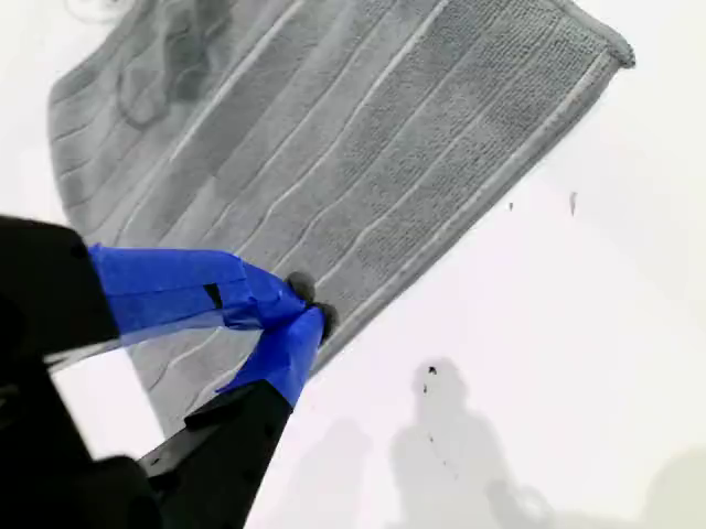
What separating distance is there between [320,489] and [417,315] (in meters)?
0.098

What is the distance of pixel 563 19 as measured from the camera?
20.1 cm

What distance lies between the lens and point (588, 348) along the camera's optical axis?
0.616 feet

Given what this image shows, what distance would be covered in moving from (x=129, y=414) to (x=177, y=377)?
5.4cm

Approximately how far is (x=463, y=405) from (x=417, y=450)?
0.098 ft

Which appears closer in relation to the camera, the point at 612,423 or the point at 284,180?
the point at 612,423

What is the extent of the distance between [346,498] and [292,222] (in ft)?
0.456

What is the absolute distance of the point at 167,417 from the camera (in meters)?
0.306

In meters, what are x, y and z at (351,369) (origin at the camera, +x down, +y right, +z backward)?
(0.051, -0.003, -0.242)

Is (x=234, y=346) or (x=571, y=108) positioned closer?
(x=571, y=108)

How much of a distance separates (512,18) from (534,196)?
0.077m

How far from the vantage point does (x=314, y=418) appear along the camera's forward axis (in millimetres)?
249

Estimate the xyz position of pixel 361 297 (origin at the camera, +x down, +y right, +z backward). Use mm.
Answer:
(16, 2, -243)

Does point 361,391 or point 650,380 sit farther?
point 361,391

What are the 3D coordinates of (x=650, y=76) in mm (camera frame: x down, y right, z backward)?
(-70, 110, -188)

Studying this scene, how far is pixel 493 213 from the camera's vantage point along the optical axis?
21.4cm

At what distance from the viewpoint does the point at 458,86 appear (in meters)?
0.223

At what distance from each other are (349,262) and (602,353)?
117 millimetres

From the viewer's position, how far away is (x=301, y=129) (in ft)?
0.885

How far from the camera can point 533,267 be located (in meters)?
0.202

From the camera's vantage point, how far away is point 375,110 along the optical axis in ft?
0.797
